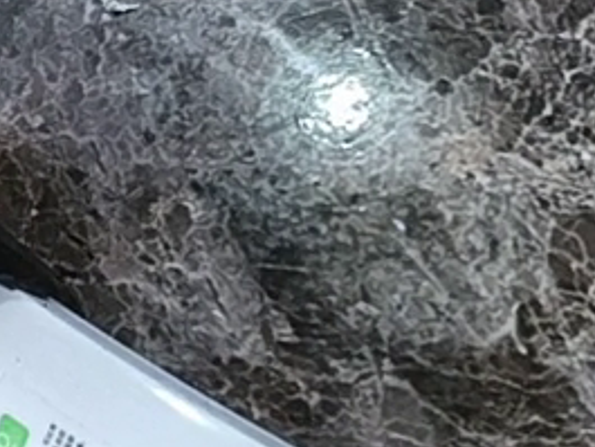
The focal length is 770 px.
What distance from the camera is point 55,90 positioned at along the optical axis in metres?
0.164

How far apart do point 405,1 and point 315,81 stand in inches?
0.97

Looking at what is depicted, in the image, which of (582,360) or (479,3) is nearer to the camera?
(582,360)

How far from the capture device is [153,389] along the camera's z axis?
12.0 cm

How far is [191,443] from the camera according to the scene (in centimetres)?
11.6

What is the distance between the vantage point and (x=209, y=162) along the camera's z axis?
0.149 meters

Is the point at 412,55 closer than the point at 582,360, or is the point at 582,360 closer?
the point at 582,360

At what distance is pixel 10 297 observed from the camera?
0.131 meters

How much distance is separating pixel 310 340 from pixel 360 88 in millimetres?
48

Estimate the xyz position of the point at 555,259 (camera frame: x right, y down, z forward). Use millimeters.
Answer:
(45, 6, 128)

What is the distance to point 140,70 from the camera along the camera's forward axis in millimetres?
159

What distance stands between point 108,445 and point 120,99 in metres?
0.073

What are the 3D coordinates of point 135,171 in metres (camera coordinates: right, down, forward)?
(-0.033, -0.010, 0.153)

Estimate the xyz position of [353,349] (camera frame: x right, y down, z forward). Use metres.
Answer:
(0.010, 0.022, 0.133)

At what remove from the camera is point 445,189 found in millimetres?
136

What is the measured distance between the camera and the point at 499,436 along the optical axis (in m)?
0.122

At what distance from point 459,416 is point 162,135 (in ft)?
0.259

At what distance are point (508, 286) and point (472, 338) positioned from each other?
0.011m

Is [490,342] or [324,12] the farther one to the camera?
[324,12]

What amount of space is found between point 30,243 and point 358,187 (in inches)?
2.73

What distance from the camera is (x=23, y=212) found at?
0.515 feet
